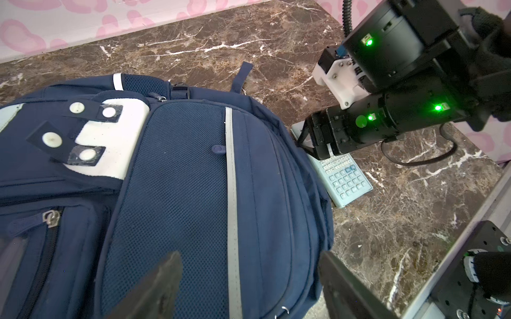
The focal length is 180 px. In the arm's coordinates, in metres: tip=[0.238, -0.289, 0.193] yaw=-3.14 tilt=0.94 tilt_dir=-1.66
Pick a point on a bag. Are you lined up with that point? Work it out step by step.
Bag: pixel (222, 195)
Where the gripper would land if it went straight down: (237, 260)
Error right in the image: about -0.016 m
Error up in the image: about 0.057 m
Image right, in the arm's axes = (cos(yaw), sin(yaw)) = (cos(-3.14), sin(-3.14)) = (-1.000, -0.002)
Image up, in the arm's axes = (-sin(yaw), cos(yaw)) = (0.002, -1.000)
Move = error right * image right + error up * image up = -0.016 * (-1.000, -0.002) + 0.057 * (0.002, -1.000) = (0.016, -0.057) m
Target = tip + move = (0.238, -0.289) + (0.016, -0.057) = (0.254, -0.346) m
Distance to move = sqrt(0.016^2 + (-0.057)^2) = 0.059 m
Lined up (within 0.02 m)? 0.059 >= 0.02, so no
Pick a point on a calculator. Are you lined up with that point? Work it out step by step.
Calculator: pixel (345, 181)
Where the gripper would land if it went straight down: (237, 260)
Error right in the image: about 0.196 m
Error up in the image: about 0.114 m
Image right, in the arm's axes = (cos(yaw), sin(yaw)) = (cos(-3.14), sin(-3.14)) = (-1.000, -0.002)
Image up, in the arm's axes = (-sin(yaw), cos(yaw)) = (0.002, -1.000)
Move = error right * image right + error up * image up = 0.196 * (-1.000, -0.002) + 0.114 * (0.002, -1.000) = (-0.196, -0.114) m
Target = tip + move = (0.238, -0.289) + (-0.196, -0.114) = (0.042, -0.403) m
Distance to move = sqrt((-0.196)^2 + (-0.114)^2) = 0.227 m
Lined up (within 0.02 m)? 0.227 >= 0.02, so no
